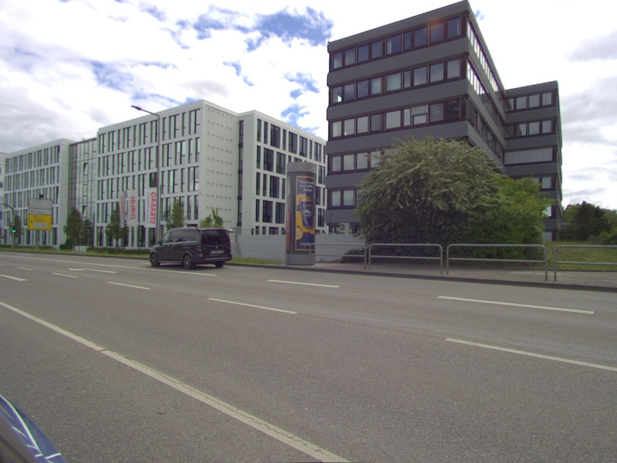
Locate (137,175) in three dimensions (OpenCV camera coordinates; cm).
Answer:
(-2410, -771, 5570)

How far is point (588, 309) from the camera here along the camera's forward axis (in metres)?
6.88

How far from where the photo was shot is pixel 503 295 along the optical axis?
8.76 m

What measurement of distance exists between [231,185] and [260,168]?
4409mm

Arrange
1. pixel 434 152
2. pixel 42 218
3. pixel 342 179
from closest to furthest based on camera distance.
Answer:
1. pixel 434 152
2. pixel 342 179
3. pixel 42 218

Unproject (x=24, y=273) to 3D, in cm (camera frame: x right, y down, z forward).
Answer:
(-1268, 183, 1789)

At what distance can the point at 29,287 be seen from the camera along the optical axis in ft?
41.4

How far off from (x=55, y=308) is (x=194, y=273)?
753 cm

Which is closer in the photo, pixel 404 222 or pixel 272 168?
pixel 404 222

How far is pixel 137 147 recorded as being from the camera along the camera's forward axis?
55875 mm

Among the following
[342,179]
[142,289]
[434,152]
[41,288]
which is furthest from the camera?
[342,179]

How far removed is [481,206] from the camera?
15105 mm

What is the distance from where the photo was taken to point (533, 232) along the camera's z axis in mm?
14058

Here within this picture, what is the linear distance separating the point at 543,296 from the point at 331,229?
29.4 m

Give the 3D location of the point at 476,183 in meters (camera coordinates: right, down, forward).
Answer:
(7.30, -2.03, 16.31)

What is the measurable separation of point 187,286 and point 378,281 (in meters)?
5.86

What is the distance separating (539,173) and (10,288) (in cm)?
5081

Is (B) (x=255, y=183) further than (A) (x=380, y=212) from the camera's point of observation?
Yes

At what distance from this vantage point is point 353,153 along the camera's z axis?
36.3 meters

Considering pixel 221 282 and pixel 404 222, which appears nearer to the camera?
pixel 221 282

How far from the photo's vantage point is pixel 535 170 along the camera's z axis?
45.8m

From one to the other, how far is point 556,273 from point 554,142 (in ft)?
140

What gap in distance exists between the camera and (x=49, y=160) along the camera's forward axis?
71314 millimetres
